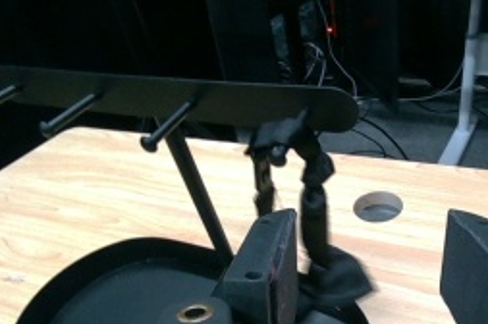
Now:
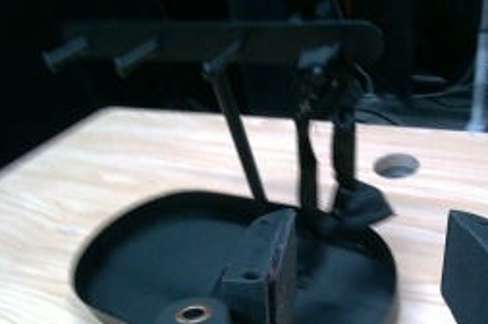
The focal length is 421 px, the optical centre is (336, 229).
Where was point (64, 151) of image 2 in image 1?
[19, 177]
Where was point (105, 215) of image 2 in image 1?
[58, 258]
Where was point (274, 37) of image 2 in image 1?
[231, 98]
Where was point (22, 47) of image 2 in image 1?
out of view
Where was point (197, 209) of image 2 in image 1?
[159, 256]
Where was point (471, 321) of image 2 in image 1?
on the gripper
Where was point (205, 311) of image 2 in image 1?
on the gripper
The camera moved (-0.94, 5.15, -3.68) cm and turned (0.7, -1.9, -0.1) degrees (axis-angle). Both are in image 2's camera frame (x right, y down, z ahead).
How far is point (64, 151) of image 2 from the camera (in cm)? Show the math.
Match in image 1: (19, 177)
Lens distortion: small
Corrected for the turn = (19, 177) rotated by (-0.7, 1.9, 0.1) degrees = (41, 183)
Parallax in y = 183 − 151 = 32 px
Pixels from centre = 183 − 229 = -46 px
Depth = (focal length × move down − pixels from centre × move ahead) / parallax = (421 × 5.15 − (-46) × (-3.68)) / 32 = (2168.15 − 169.28) / 32 = 1998.87 / 32 = 62.5 cm
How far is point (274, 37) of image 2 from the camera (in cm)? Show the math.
Match in image 1: (231, 98)
Lens distortion: small
Corrected for the turn = (231, 98) rotated by (-0.7, 1.9, 0.1) degrees = (246, 104)
Parallax in y = 104 − 37 = 67 px
Pixels from centre = 104 − 229 = -125 px
Depth = (focal length × move down − pixels from centre × move ahead) / parallax = (421 × 5.15 − (-125) × (-3.68)) / 67 = (2168.15 − 460) / 67 = 1708.15 / 67 = 25.5 cm
